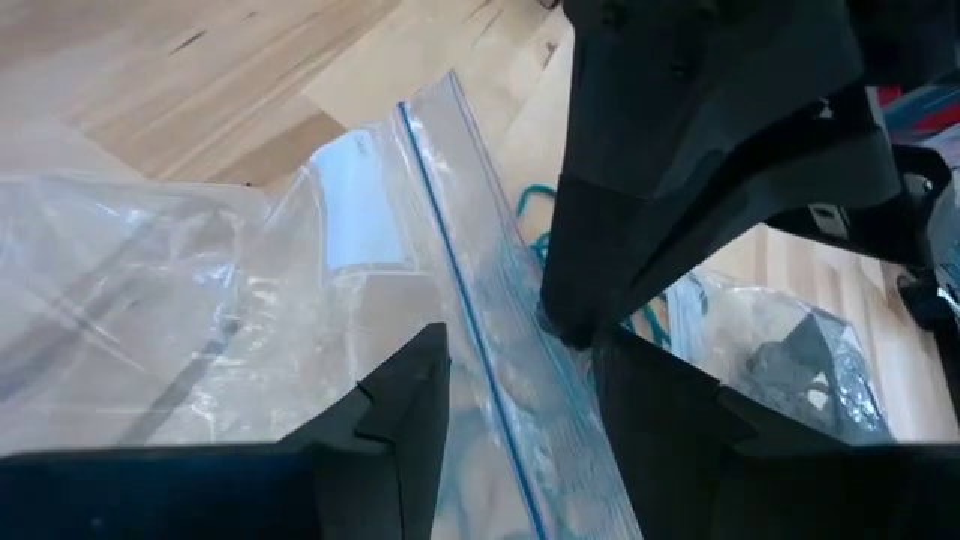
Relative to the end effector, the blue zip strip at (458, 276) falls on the left.
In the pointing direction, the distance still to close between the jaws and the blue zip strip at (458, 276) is 4 inches.
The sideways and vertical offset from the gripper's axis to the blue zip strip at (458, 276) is 1 inch left and 1 inch down.
